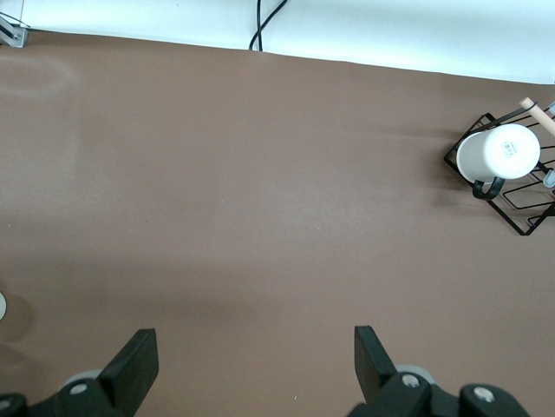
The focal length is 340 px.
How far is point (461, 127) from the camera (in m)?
0.67
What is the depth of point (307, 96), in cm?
66.1
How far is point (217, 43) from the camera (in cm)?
66.4
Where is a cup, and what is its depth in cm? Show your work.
Pixel: (499, 154)
Edges: (481, 132), (513, 178)
Span in pixels = √((513 − 481)² + (178 − 132)²) = 56 px
Real span ≈ 9.1 cm
Distance from the camera = focal length × real span ÷ span in pixels = 340 × 9.1 ÷ 56 = 55.2 cm
